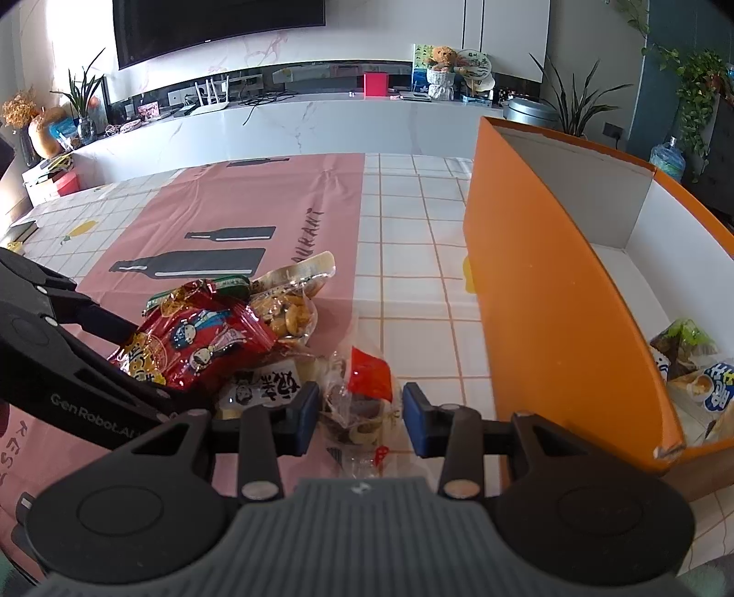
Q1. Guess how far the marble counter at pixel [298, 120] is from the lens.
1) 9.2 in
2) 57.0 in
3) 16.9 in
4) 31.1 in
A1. 2

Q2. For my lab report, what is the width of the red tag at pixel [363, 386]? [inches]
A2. 0.7 in

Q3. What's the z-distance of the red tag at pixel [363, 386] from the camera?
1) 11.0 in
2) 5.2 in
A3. 2

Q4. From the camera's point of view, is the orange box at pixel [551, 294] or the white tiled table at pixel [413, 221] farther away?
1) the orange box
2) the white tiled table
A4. 2

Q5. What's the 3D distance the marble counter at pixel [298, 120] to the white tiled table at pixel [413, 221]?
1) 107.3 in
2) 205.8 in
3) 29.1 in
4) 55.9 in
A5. 4

